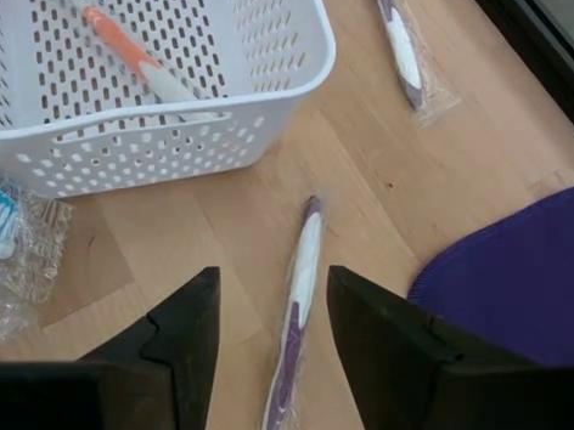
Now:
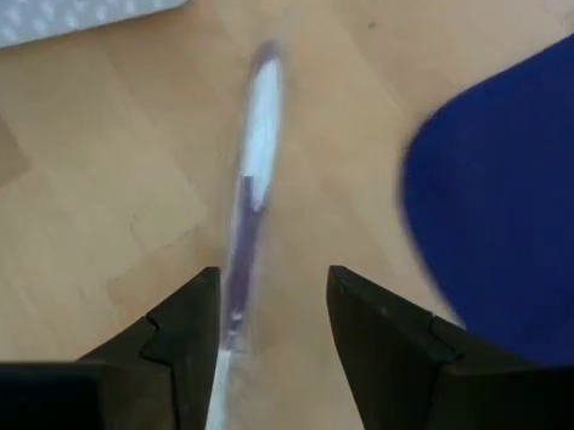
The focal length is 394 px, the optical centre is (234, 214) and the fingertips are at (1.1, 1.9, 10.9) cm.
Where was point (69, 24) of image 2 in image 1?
[172, 175]
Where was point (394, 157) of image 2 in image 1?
[404, 289]
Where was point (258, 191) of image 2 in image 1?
[303, 313]
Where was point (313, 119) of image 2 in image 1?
[345, 258]
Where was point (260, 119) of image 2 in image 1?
[306, 258]
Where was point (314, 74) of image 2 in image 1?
[347, 224]
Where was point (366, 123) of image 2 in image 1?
[384, 262]
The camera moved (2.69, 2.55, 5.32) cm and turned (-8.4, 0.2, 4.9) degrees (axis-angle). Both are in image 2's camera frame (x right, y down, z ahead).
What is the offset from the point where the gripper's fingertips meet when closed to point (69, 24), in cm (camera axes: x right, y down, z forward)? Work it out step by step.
Match in image 1: (172, 175)
Lens distortion: small
With the camera's turn undone = (172, 175) rotated by (8.4, -0.2, -4.9) degrees = (163, 121)
Disparity in y = 121 − 24 = 97 px
Pixels from centre = 121 − 214 = -93 px
Depth = (focal length × move down − pixels from centre × move ahead) ÷ disparity = (394 × 2.55 − (-93) × 5.32) ÷ 97 = (1004.7 − (-494.76)) ÷ 97 = 1499.46 ÷ 97 = 15.5 cm
Right of the camera = (x − centre x) × depth ÷ focal length = (69 − 234) × 15.5 ÷ 394 = -6.5 cm
Down from the camera = (y − centre y) × depth ÷ focal length = (24 − 214) × 15.5 ÷ 394 = -7.5 cm
Offset = (right, down, depth) − fingertips = (-6.5, -7.5, 15.5) − (1.1, 1.9, 10.9) = (-7.6, -9.4, 4.6) cm
Would closing now pinch that exact spot? no
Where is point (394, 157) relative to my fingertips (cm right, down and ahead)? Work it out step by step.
Match in image 1: (404, 289)
Lens distortion: small
With the camera's turn undone = (404, 289) rotated by (8.4, -0.2, -4.9) degrees = (403, 216)
Disparity in y = 216 − 157 = 59 px
Pixels from centre = 216 − 214 = 2 px
Depth = (focal length × move down − pixels from centre × move ahead) ÷ disparity = (394 × 2.55 − 2 × 5.32) ÷ 59 = (1004.7 − 10.64) ÷ 59 = 994.06 ÷ 59 = 16.8 cm
Right of the camera = (x − centre x) × depth ÷ focal length = (394 − 234) × 16.8 ÷ 394 = 6.8 cm
Down from the camera = (y − centre y) × depth ÷ focal length = (157 − 214) × 16.8 ÷ 394 = -2.4 cm
Offset = (right, down, depth) − fingertips = (6.8, -2.4, 16.8) − (1.1, 1.9, 10.9) = (5.7, -4.3, 5.9) cm
Would closing now pinch that exact spot? no
